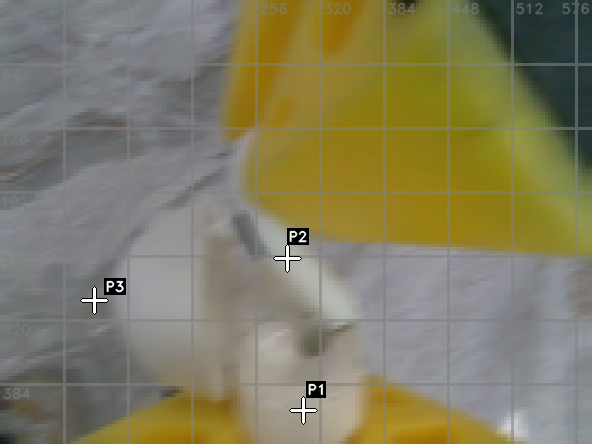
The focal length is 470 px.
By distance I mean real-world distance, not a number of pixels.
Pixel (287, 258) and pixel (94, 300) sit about 6in from each other.
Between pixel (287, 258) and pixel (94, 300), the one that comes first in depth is pixel (287, 258).
